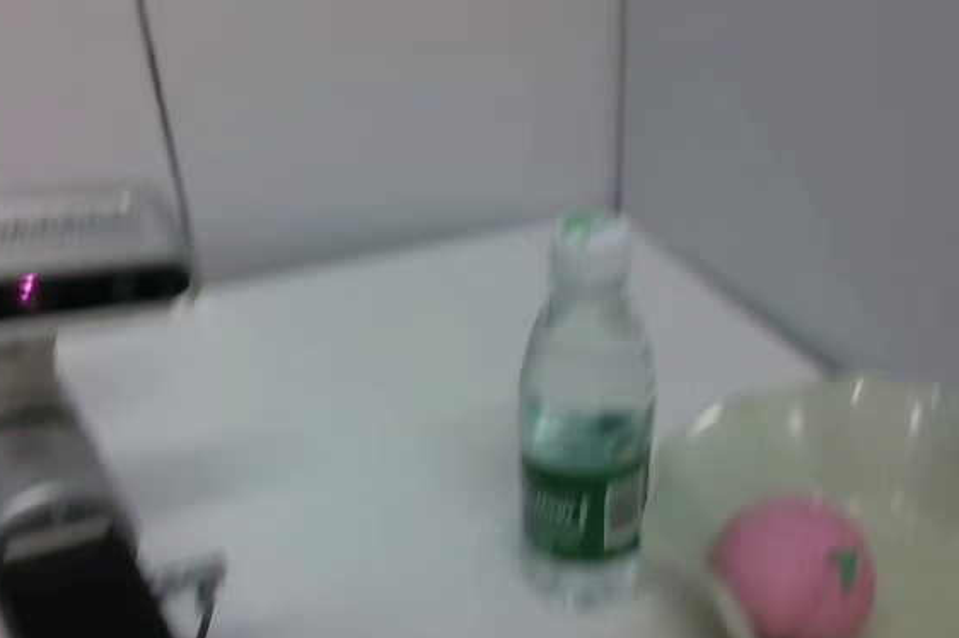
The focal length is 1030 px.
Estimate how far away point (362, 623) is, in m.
0.50
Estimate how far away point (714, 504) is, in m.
0.51
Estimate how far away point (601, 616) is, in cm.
49.3
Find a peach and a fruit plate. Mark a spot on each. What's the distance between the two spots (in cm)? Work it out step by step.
Peach: pixel (796, 574), depth ≈ 43.3 cm
Fruit plate: pixel (889, 427), depth ≈ 52.8 cm
Gap in the image plane ≈ 10.1 cm
Depth gap = 52.8 - 43.3 = 9.5 cm
Distance = √(gap in the image plane² + depth gap²) = √(10.1² + 9.5²) = 13.9 cm
